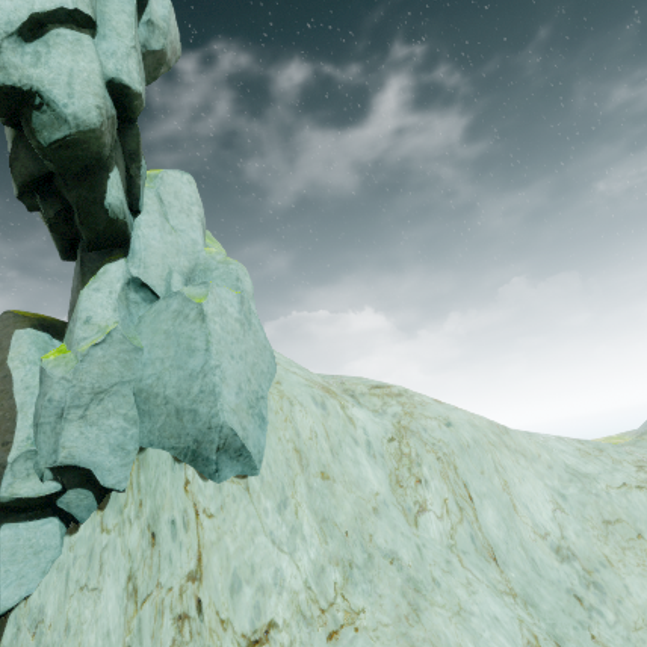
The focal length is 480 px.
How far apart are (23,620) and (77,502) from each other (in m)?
3.73

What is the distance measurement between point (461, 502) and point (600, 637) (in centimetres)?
506

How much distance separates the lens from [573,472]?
1799 cm

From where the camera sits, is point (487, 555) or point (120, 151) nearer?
point (487, 555)

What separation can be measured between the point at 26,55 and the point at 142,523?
1324 cm

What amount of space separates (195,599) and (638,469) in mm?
16541

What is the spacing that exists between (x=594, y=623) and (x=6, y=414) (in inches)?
740

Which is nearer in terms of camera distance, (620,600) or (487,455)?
(620,600)

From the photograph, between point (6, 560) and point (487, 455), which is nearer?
point (6, 560)

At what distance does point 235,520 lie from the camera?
14.0 m

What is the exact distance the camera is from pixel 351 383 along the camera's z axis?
770 inches

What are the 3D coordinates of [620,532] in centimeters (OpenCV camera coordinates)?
(987, 707, 1594)

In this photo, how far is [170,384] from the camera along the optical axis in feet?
48.7

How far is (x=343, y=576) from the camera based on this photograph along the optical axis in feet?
43.5

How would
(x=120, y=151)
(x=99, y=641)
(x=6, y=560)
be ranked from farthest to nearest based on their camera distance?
(x=120, y=151) → (x=6, y=560) → (x=99, y=641)

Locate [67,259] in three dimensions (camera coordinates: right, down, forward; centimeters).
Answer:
(-907, -217, 1697)

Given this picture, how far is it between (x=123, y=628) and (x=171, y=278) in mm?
10994

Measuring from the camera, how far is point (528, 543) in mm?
15239

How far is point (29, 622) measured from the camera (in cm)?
1322

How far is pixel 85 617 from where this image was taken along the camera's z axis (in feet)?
42.6

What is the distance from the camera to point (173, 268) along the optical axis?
16934mm

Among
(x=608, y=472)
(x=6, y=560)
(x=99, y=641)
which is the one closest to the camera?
(x=99, y=641)

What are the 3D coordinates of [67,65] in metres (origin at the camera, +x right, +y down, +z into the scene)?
(-6.92, -6.80, 13.56)
